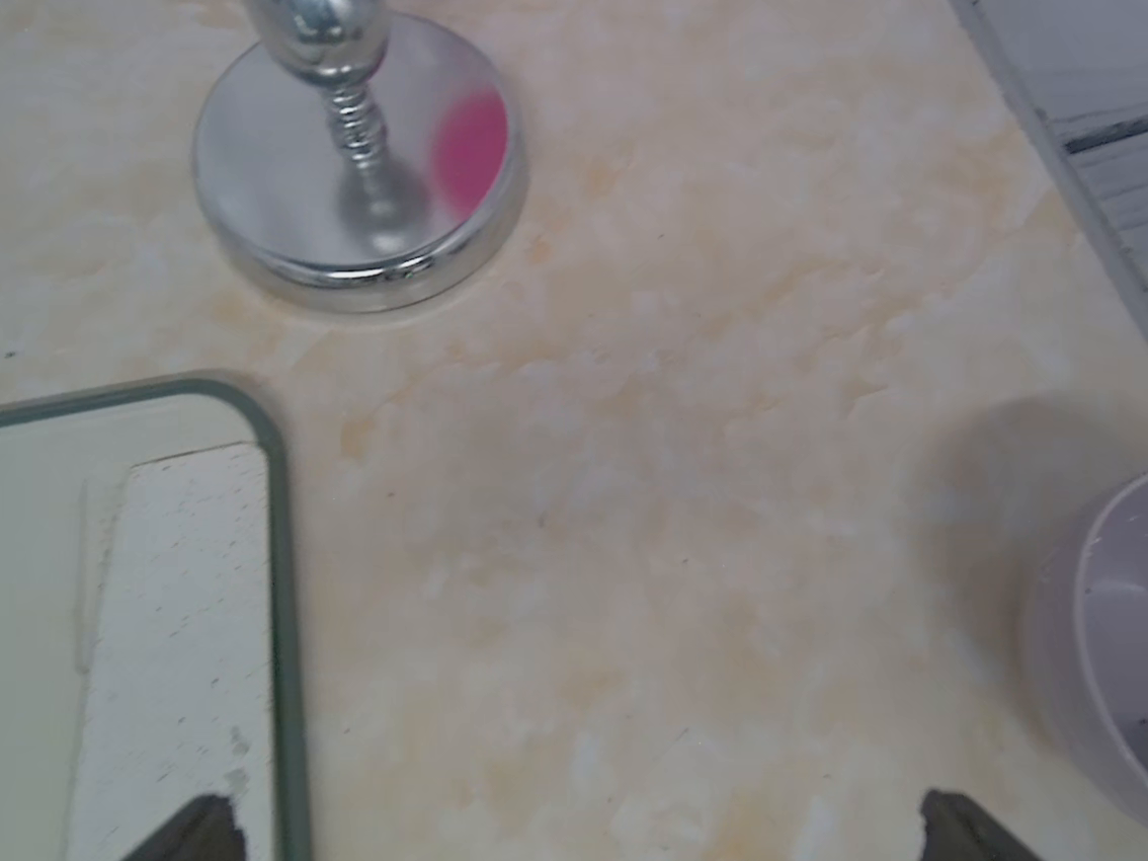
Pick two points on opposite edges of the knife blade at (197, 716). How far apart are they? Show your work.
True span ≈ 6.2 cm
Edges: (83, 718), (271, 715)
Span in pixels = √((271 - 83)² + (718 - 715)²) = 188 px
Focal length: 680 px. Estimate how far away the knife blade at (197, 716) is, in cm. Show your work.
Depth = focal length × true span / span in pixels = 680 × 6.2 / 188 = 22.4 cm
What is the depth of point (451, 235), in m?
0.285
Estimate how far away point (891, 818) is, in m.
0.234
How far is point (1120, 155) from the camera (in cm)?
38.7
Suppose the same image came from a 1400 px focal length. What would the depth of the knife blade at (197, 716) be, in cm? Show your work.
Depth = focal length × true span / span in pixels = 1400 × 6.2 / 188 = 46.2 cm
